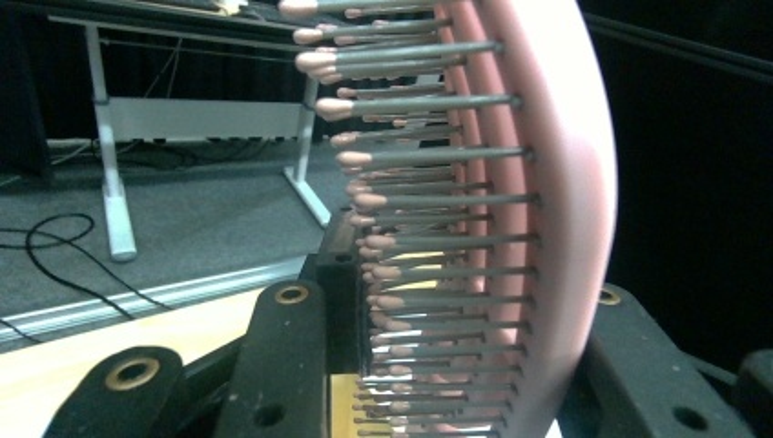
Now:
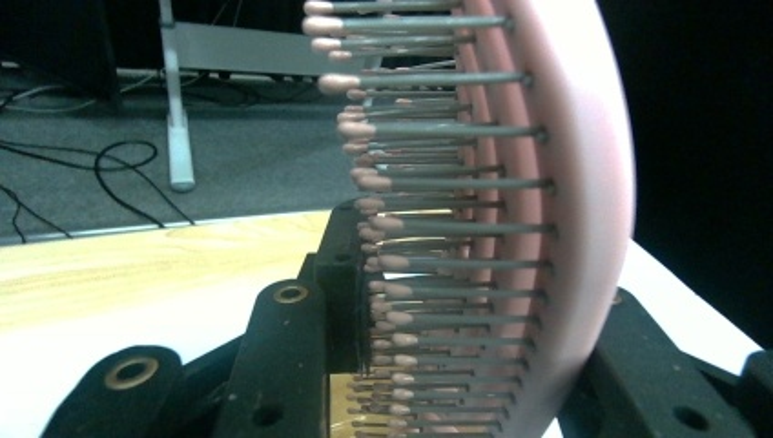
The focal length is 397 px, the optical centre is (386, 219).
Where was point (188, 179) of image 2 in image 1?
[130, 249]
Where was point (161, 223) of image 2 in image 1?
[104, 297]
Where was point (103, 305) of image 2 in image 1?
hidden
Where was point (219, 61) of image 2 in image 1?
[156, 130]
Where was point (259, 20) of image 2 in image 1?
[194, 90]
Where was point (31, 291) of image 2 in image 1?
[30, 391]
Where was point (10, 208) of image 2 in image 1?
out of view
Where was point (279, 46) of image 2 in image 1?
[215, 113]
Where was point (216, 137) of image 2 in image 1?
[155, 203]
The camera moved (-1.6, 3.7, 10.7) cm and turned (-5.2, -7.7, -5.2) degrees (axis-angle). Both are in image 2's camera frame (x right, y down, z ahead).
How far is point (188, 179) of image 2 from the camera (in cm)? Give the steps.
In image 1: (130, 249)
Lens distortion: small
Corrected for the turn = (130, 249) rotated by (5.2, 7.7, 5.2) degrees = (200, 193)
Disparity in y = 193 - 179 = 14 px
Pixels from centre = 193 - 219 = -26 px
Depth = (focal length × move down - pixels from centre × move ahead) / disparity = (397 × 3.7 - (-26) × 10.7) / 14 = (1468.9 - (-278.2)) / 14 = 1747.1 / 14 = 124.8 cm
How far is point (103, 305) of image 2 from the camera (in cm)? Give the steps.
In image 1: hidden, so can't triangulate
Estimated depth ≈ 27.5 cm
